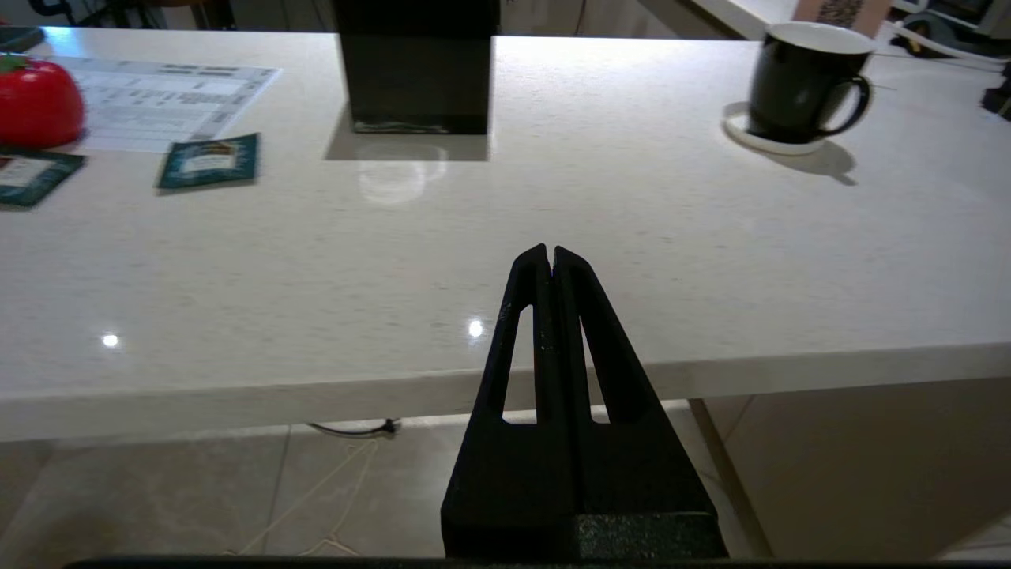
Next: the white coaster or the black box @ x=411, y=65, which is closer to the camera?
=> The black box
